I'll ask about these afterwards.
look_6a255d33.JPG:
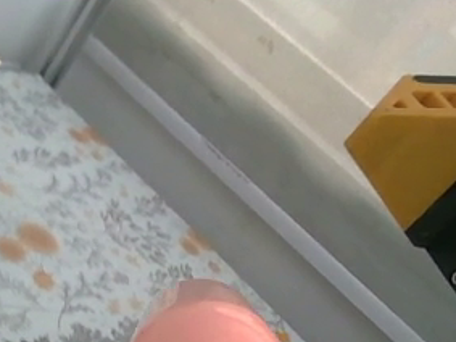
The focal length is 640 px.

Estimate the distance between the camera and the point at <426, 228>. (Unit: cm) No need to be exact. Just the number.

25

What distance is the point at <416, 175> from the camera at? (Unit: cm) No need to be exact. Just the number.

23

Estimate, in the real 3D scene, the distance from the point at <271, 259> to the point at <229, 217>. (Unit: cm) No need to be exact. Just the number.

8

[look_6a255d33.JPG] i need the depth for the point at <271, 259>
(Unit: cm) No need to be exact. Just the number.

86

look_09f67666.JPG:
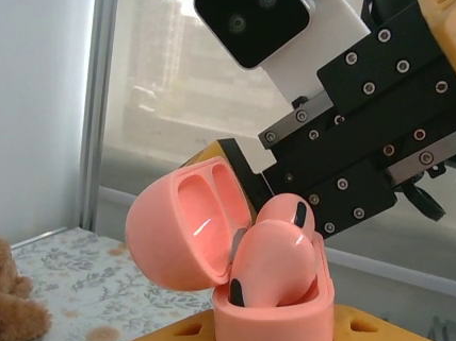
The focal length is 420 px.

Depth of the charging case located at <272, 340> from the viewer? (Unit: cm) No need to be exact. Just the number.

7

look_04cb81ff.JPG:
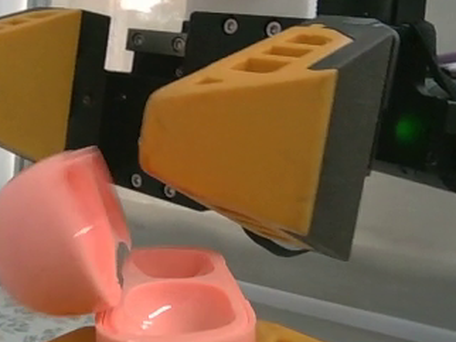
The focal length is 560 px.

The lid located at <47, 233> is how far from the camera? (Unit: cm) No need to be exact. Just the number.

7

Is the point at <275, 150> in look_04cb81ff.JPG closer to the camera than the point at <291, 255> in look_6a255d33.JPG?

yes

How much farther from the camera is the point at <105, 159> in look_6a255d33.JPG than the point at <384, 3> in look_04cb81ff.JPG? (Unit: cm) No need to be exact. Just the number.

54

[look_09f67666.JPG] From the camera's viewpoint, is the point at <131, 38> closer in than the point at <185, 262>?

no

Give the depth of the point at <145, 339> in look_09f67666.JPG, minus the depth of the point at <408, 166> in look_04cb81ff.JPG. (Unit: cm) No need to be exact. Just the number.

-19

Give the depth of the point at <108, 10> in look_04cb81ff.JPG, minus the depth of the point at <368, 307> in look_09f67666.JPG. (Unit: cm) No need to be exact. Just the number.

13

